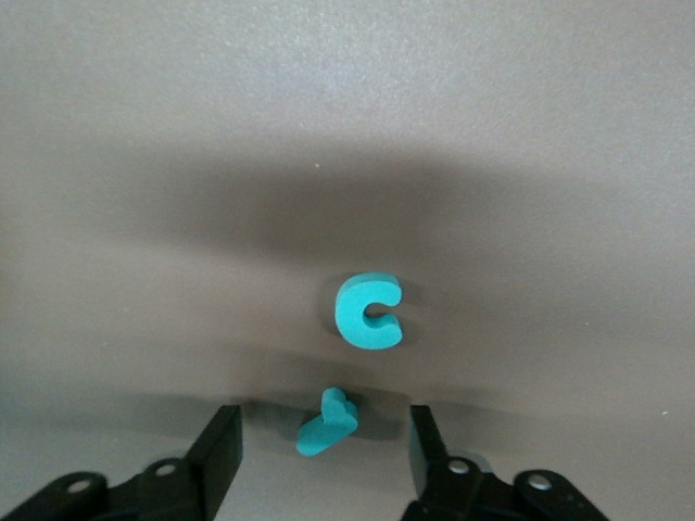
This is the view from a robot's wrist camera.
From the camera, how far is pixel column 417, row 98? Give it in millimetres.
121 millimetres.

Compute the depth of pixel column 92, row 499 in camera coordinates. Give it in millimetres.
100 millimetres.

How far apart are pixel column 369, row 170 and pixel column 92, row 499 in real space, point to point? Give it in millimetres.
112 millimetres.

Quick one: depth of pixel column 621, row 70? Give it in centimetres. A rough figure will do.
12 centimetres.

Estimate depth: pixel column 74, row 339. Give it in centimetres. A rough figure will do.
15 centimetres.

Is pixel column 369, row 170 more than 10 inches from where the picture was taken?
No.

